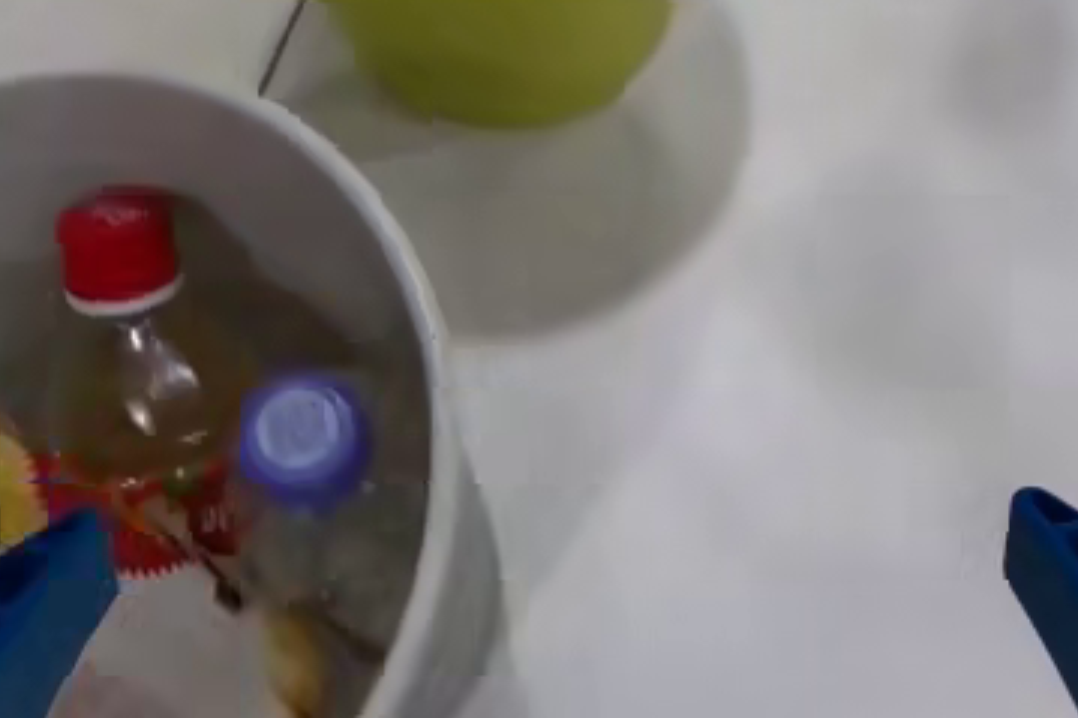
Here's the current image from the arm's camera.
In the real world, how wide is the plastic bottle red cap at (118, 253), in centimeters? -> 3.0 centimeters
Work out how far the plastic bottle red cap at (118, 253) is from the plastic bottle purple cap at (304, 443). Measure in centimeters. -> 9.2 centimeters
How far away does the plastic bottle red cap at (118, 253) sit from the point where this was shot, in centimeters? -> 32.7 centimeters
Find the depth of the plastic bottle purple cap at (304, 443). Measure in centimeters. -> 27.6 centimeters
